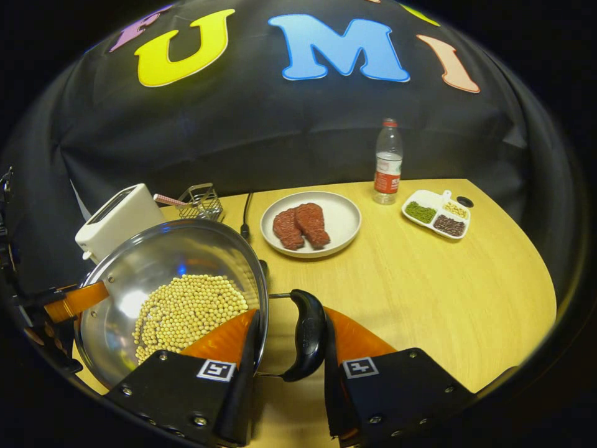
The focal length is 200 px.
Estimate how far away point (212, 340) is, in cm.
9.0
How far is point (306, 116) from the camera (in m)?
0.417
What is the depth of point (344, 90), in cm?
35.8
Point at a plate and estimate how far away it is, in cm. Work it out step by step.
Position in the image: (339, 209)
Opposite edges: (260, 224), (360, 224)
Size in pixels = 360 − 260 = 100 px
True size ≈ 20.0 cm
Distance from the camera = focal length × true size ÷ size in pixels = 200 × 20.0 ÷ 100 = 40.0 cm
